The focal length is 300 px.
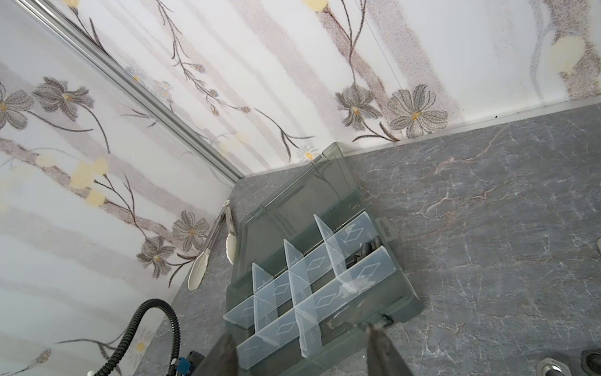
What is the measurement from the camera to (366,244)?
0.442m

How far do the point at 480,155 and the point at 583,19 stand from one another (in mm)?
178

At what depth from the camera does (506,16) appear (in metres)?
0.365

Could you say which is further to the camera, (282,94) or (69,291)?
(69,291)

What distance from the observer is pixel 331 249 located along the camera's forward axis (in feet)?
1.427

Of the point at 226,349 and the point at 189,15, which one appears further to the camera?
the point at 189,15

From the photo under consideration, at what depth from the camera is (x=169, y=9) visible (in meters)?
0.553

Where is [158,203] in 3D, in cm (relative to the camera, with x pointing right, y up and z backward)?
(-38.4, -3.8, -80.5)

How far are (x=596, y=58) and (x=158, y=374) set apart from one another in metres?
0.880

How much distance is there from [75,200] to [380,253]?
68.8cm

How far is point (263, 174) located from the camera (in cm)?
83.2

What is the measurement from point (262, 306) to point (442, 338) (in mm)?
263

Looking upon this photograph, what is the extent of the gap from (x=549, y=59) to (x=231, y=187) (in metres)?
0.807

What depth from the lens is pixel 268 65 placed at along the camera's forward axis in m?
0.575

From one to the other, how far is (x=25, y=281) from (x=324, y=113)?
695 mm

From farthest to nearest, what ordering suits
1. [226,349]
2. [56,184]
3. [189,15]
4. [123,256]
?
[123,256], [56,184], [189,15], [226,349]

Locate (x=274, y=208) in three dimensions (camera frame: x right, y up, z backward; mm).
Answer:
(-58, -43, -684)

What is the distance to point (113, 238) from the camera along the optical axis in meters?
0.727

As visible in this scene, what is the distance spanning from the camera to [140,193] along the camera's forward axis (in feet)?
2.549

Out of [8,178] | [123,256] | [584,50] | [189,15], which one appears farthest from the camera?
[123,256]

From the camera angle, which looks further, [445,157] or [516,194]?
[445,157]

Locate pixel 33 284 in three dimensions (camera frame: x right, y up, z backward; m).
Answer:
(-0.554, -0.187, -0.622)

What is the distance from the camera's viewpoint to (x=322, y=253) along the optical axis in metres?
0.454
